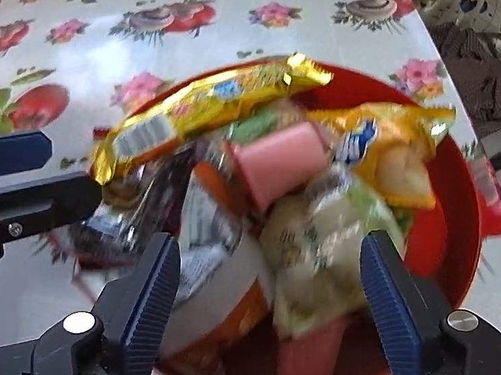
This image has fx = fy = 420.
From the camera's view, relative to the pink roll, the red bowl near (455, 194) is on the right.
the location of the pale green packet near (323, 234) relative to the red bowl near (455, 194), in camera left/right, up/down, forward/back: 0.087m left, 0.007m down and 0.054m back
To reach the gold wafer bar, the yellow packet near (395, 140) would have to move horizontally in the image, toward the left.
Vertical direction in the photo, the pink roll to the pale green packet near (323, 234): down.
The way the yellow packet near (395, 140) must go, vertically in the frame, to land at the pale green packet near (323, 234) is down.
